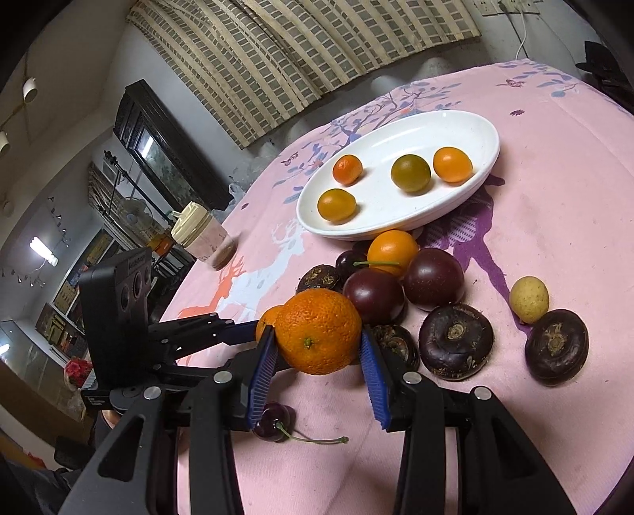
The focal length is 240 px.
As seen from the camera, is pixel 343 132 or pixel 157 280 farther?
pixel 157 280

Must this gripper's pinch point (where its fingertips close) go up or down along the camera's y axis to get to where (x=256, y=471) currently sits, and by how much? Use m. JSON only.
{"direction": "down", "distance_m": 0.108}

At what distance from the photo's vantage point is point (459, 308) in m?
0.116

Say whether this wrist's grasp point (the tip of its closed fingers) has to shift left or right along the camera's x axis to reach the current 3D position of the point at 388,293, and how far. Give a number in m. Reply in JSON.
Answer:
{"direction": "right", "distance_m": 0.041}

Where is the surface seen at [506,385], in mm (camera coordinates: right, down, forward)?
(95, 58, 85)

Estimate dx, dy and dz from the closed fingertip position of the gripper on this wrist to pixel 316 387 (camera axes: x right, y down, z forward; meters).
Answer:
(-0.003, 0.045, 0.028)

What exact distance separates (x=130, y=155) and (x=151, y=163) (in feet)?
1.015

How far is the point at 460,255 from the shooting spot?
0.158 metres

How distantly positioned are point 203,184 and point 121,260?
1.651 m

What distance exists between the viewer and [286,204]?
16.95 inches

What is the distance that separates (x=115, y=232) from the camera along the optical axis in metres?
2.884

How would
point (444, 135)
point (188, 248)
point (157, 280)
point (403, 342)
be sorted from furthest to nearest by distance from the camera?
point (157, 280) → point (188, 248) → point (444, 135) → point (403, 342)

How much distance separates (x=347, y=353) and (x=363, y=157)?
0.317 metres

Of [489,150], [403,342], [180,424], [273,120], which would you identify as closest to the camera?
[180,424]

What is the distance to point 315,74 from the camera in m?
0.808

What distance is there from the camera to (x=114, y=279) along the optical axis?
9.9 cm

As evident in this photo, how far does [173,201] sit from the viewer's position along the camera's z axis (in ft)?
5.572

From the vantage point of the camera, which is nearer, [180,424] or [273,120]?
[180,424]

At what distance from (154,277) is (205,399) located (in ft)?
13.418

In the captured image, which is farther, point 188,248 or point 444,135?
point 188,248

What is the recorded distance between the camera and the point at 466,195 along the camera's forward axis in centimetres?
15.4

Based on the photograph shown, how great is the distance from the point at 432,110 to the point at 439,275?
408 mm

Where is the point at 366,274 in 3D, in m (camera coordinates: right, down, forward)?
(0.030, 0.003, 0.151)

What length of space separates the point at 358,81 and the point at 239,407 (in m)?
1.241

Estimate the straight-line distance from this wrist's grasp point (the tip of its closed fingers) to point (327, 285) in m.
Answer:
0.069

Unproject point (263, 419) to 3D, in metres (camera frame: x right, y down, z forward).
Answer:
(-0.036, 0.098, 0.136)

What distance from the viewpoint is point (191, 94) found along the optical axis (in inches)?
43.48
